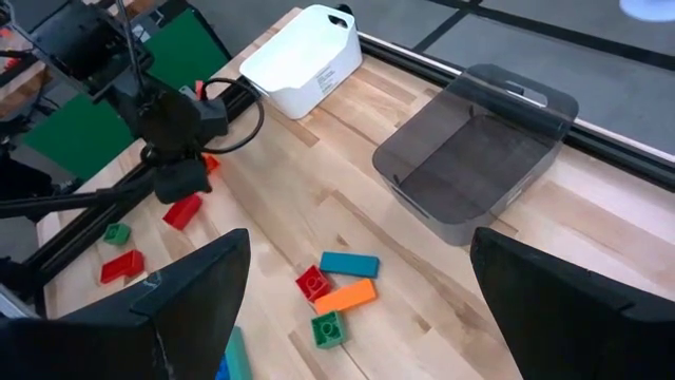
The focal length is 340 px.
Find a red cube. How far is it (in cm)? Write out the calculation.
Position in the image: (312, 283)
Edges: (305, 272), (321, 296)
Span in pixels = √((321 − 305)² + (296 − 272)²) = 29 px
Real span ≈ 3.7 cm
Distance from the camera = focal length × real span / span in pixels = 340 × 3.7 / 29 = 43.4 cm
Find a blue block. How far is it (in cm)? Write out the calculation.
Position in the image: (350, 264)
Edges: (321, 260), (378, 267)
Span in pixels = √((378 − 321)² + (267 − 260)²) = 57 px
Real span ≈ 7.3 cm
Distance from the camera = focal length × real span / span in pixels = 340 × 7.3 / 57 = 43.5 cm
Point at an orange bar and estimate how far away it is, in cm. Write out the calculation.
Position in the image: (354, 295)
Edges: (317, 310), (373, 287)
Span in pixels = √((373 − 317)² + (310 − 287)²) = 61 px
Real span ≈ 7.2 cm
Distance from the camera = focal length × real span / span in pixels = 340 × 7.2 / 61 = 40.1 cm
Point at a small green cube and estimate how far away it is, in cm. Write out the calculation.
Position in the image: (329, 330)
Edges: (324, 315), (333, 345)
Span in pixels = √((333 − 324)² + (345 − 315)²) = 31 px
Real span ≈ 3.4 cm
Distance from the camera = focal length × real span / span in pixels = 340 × 3.4 / 31 = 37.3 cm
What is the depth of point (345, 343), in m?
0.387
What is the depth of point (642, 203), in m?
0.355
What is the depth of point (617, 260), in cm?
33.7
